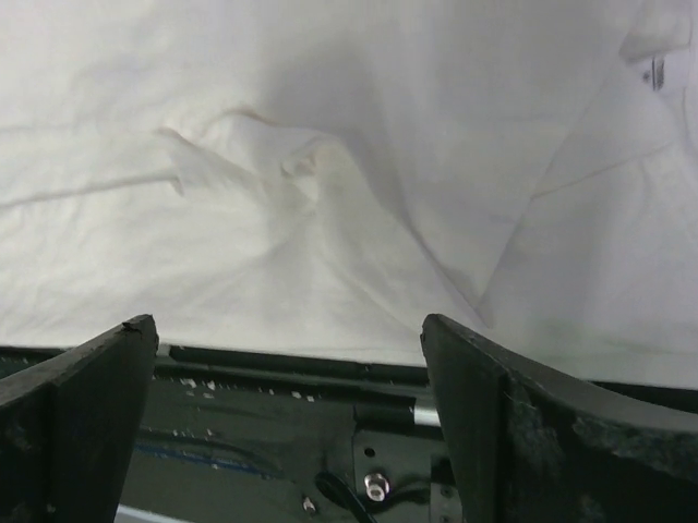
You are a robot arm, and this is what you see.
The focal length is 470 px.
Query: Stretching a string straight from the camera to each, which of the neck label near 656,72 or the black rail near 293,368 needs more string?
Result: the black rail
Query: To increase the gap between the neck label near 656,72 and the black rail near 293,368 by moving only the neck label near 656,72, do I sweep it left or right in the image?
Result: right
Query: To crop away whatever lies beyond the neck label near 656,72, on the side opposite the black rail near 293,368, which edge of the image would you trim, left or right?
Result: right
